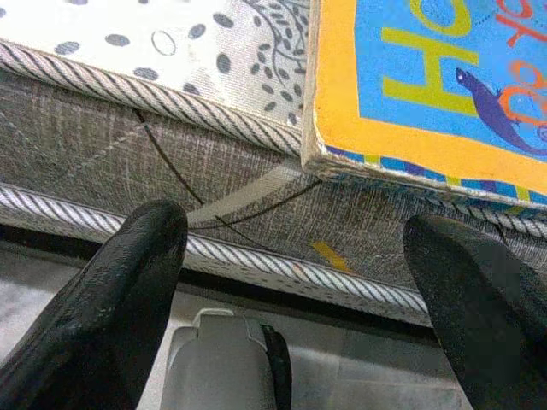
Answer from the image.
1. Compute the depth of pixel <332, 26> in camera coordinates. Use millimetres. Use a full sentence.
The distance from the camera to pixel <332, 26> is 134 mm.
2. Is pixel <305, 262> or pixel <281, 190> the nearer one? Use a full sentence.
Comparing how far pixel <305, 262> and pixel <281, 190> are from the camera, the nearer is pixel <281, 190>.
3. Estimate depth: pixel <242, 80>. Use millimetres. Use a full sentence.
Seen from the camera, pixel <242, 80> lies at a depth of 124 mm.
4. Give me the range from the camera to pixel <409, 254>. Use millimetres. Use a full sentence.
Seen from the camera, pixel <409, 254> lies at a depth of 101 mm.
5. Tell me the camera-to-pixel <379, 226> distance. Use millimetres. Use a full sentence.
In this image, the depth of pixel <379, 226> is roughly 147 mm.
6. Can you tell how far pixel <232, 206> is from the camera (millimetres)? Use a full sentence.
Pixel <232, 206> is at a depth of 150 mm.
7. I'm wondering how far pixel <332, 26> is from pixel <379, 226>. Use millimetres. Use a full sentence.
Taking depth into account, pixel <379, 226> and pixel <332, 26> are 82 mm apart.
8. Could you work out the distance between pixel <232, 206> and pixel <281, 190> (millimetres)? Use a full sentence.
Between pixel <232, 206> and pixel <281, 190>, the distance is 25 mm.
